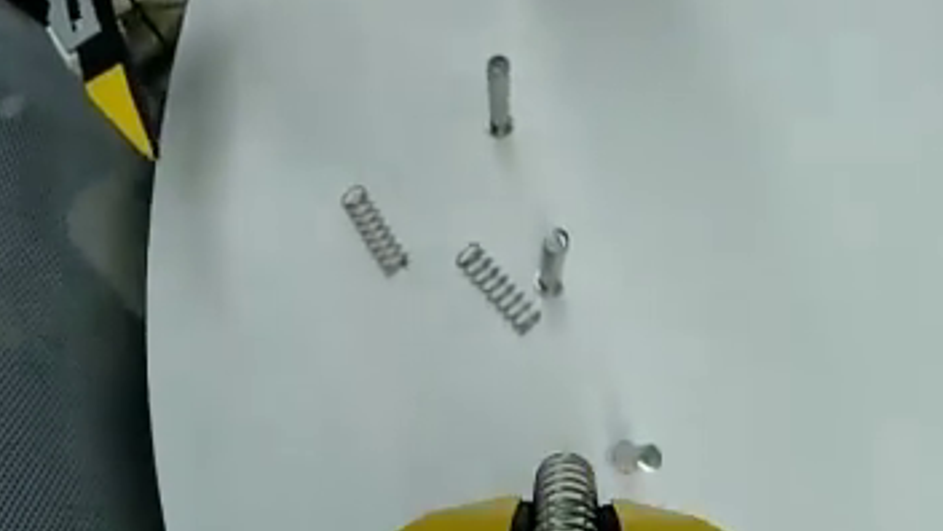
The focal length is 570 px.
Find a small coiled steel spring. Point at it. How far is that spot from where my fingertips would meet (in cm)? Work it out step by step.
Where the fingertips would meet: pixel (573, 517), depth ~ 12.5 cm
Small coiled steel spring: pixel (483, 272), depth ~ 29.3 cm
Forward = object depth - fingertip depth = 29.3 - 12.5 = 16.8 cm
Right of the fingertips ~ -4.2 cm
Down from the fingertips ~ -5.4 cm
Distance = sqrt(forward**2 + right**2 + down**2) = sqrt(16.8**2 + (-4.2)**2 + (-5.4)**2) = 18.1 cm
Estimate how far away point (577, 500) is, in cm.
12.5
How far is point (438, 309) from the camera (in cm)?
28.8
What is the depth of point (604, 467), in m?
0.265
